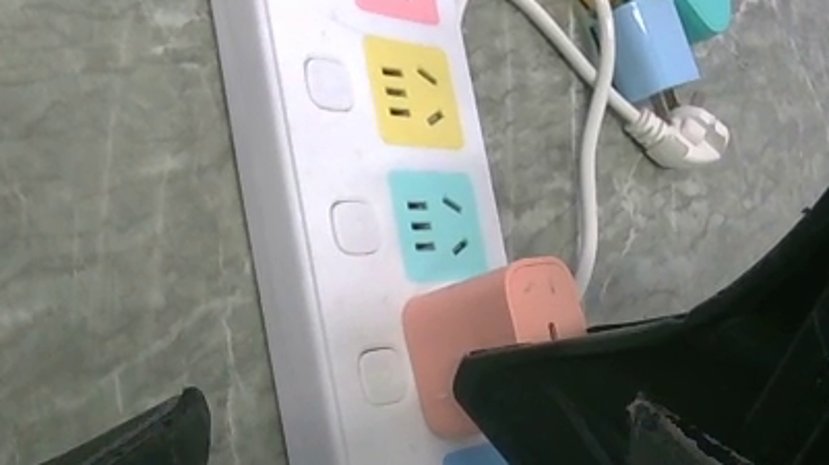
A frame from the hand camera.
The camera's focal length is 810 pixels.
If this photo were rotated 180 degrees, which would then sit nearer the top edge, the plug @ [526, 300] or the power strip @ [360, 160]?
the plug

To shift the view from the power strip @ [360, 160] toward the plug @ [526, 300], should the camera pan right or left?
right

In a mirrored copy of this image, which would be further left, the power strip @ [360, 160] or the plug @ [526, 300]?
the plug

